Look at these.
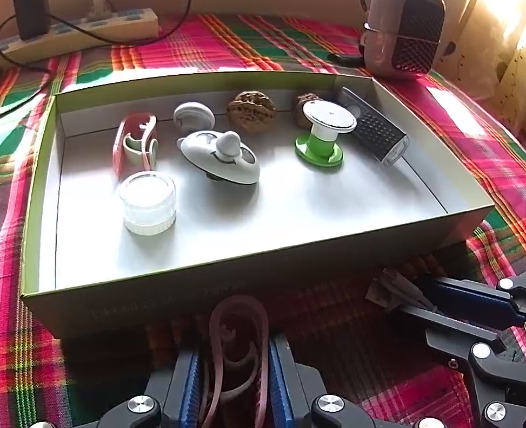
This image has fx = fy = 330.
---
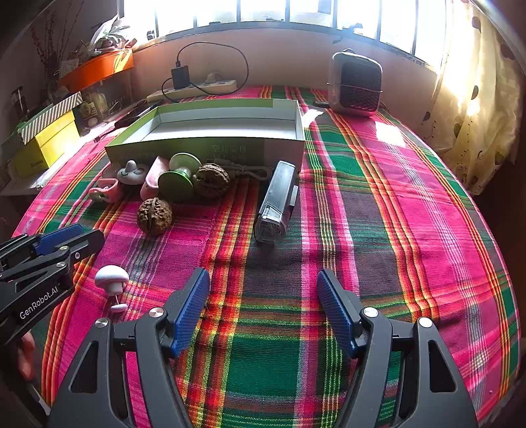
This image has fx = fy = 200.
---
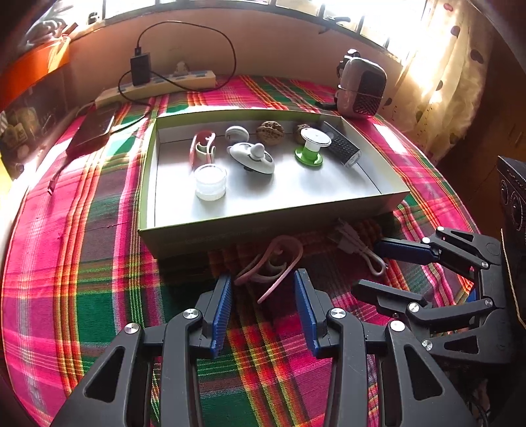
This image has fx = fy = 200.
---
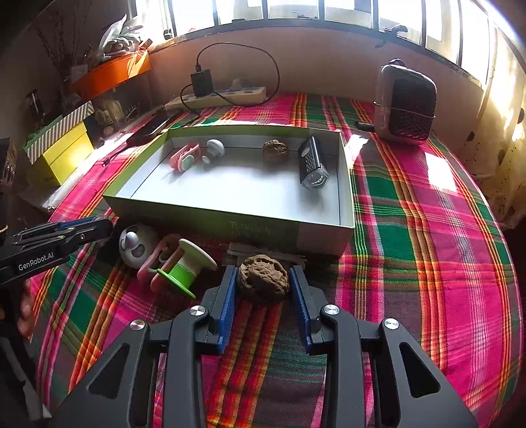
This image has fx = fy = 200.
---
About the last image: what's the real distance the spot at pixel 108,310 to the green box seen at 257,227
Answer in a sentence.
The distance of the spot at pixel 108,310 from the green box seen at 257,227 is about 15.1 cm.
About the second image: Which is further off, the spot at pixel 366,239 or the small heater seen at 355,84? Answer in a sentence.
For the spot at pixel 366,239 versus the small heater seen at 355,84, the deeper object is the small heater seen at 355,84.
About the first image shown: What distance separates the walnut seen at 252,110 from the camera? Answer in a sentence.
In camera coordinates, the walnut seen at 252,110 has a depth of 20.4 cm.
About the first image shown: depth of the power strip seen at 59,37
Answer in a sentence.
The image puts the power strip seen at 59,37 at a depth of 29.4 cm.
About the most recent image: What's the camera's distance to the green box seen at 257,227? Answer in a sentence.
From where the picture was taken, the green box seen at 257,227 is about 14.3 cm away.
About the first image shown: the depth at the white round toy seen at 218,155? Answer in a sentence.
The white round toy seen at 218,155 is at a depth of 16.7 cm.
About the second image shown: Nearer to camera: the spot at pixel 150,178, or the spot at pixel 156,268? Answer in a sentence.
Between the spot at pixel 150,178 and the spot at pixel 156,268, the one that comes first in depth is the spot at pixel 156,268.
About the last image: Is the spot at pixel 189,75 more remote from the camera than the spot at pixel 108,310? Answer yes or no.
Yes
